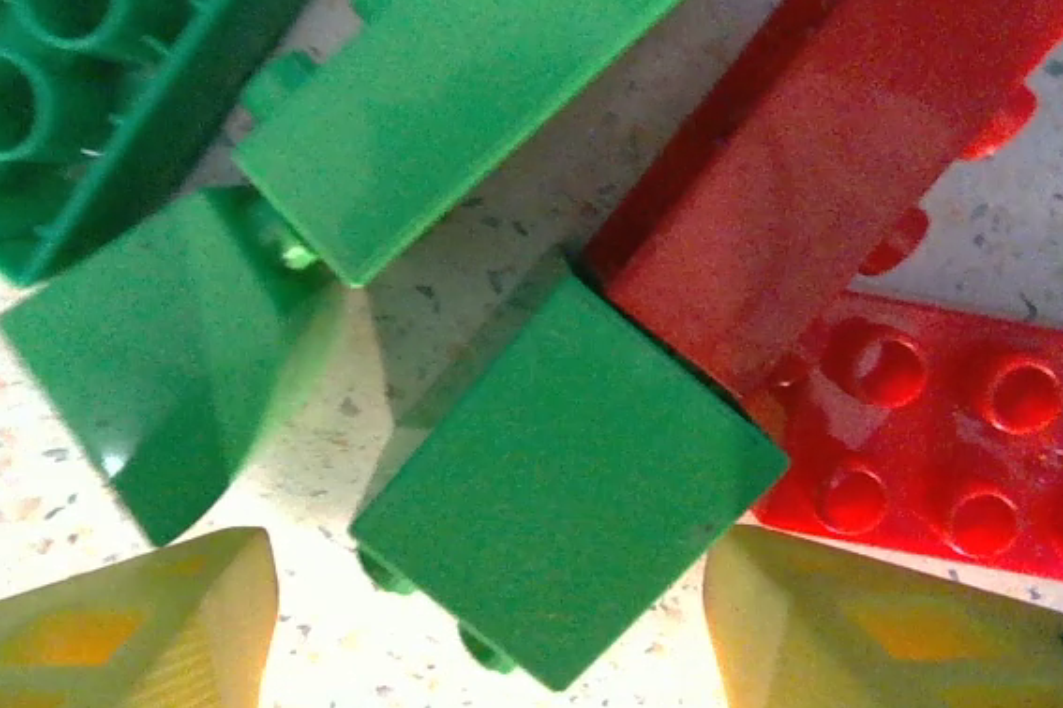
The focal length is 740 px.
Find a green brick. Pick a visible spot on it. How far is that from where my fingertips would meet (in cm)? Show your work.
Where the fingertips would meet: at (489, 564), depth ≈ 9.3 cm
Green brick: at (585, 471), depth ≈ 7.9 cm
Forward = object depth − fingertip depth = 7.9 − 9.3 = -1.4 cm
Right of the fingertips ≈ 1.0 cm
Down from the fingertips ≈ -1.5 cm
Straight-line distance = √(forward² + right² + down²) = √((-1.4)² + 1.0² + (-1.5)²) = 2.3 cm
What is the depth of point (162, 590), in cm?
7.2
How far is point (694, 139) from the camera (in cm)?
8.7
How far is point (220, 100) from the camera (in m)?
0.097
